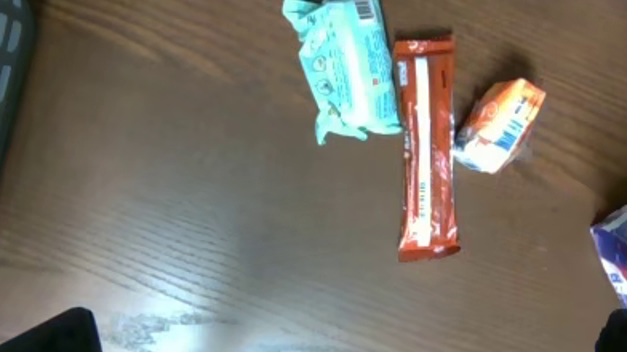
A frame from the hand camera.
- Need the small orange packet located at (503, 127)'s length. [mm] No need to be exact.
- About 78 mm
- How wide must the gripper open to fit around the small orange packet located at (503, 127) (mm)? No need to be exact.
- About 47 mm
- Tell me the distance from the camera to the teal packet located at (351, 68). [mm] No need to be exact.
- About 388 mm
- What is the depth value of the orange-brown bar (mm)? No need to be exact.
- About 415 mm
